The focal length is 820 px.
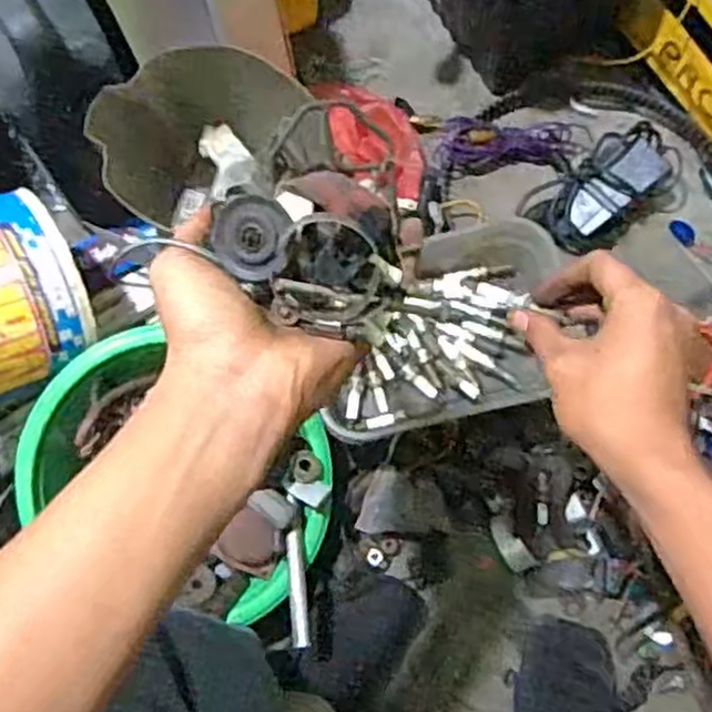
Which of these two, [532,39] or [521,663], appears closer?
[521,663]

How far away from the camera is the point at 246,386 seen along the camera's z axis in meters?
0.34

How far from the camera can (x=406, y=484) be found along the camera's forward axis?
79.3cm

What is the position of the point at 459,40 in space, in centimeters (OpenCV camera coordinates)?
(11.8, -36.2, 95.7)

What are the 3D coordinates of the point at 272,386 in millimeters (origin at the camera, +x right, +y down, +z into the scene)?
(-35, 13, 343)

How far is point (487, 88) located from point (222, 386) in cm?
70.3

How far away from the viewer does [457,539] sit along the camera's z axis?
80.5 centimetres

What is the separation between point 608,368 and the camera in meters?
0.44

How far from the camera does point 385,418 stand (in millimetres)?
754

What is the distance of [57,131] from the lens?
65.6cm

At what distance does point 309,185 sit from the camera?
15.17 inches

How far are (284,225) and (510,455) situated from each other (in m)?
0.50

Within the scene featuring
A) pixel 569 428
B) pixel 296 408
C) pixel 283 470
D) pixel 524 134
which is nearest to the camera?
pixel 296 408

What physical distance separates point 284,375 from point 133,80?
45.4 centimetres

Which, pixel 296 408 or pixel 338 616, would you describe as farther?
pixel 338 616

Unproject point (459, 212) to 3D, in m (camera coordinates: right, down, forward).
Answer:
(0.113, -0.157, 0.908)

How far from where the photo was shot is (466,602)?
31.45 inches

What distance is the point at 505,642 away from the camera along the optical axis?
794 mm

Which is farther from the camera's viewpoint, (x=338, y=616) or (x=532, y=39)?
(x=532, y=39)

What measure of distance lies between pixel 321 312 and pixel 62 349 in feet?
1.29

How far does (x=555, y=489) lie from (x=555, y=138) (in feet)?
1.23

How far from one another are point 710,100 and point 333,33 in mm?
419

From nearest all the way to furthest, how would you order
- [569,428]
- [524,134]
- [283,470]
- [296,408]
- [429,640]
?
[296,408] → [569,428] → [283,470] → [429,640] → [524,134]
